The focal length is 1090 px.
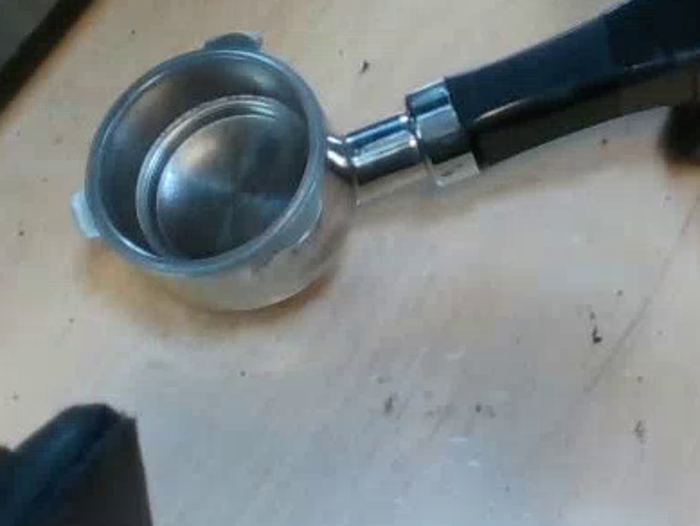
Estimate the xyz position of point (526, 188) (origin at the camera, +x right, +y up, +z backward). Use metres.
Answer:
(0.050, 0.021, -0.304)

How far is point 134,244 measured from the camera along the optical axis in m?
0.260

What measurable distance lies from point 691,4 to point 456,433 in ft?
0.403

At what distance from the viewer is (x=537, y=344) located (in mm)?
283

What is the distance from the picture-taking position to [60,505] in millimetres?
98

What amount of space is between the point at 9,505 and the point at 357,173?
0.197 metres

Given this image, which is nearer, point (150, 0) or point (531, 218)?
point (531, 218)

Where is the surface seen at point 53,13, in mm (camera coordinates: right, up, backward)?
(-87, 74, -332)

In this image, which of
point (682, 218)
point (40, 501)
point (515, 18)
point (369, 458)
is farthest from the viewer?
point (515, 18)

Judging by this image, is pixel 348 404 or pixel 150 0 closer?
pixel 348 404

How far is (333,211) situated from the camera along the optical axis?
0.888 ft

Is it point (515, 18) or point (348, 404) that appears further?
point (515, 18)

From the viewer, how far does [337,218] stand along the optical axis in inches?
10.75

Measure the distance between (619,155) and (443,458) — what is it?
0.340 ft

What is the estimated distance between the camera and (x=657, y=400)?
0.904 ft

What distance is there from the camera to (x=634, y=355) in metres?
0.281

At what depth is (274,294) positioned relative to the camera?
0.907ft

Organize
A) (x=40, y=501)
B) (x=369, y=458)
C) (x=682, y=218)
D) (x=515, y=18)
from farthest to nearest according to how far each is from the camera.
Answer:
(x=515, y=18) → (x=682, y=218) → (x=369, y=458) → (x=40, y=501)

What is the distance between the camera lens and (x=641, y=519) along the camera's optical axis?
26.2cm

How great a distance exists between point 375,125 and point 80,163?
83mm

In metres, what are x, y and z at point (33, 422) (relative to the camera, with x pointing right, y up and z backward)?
(-0.077, -0.039, -0.275)

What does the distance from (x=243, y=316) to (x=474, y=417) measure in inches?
2.57

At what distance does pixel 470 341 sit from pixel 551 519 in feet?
0.162
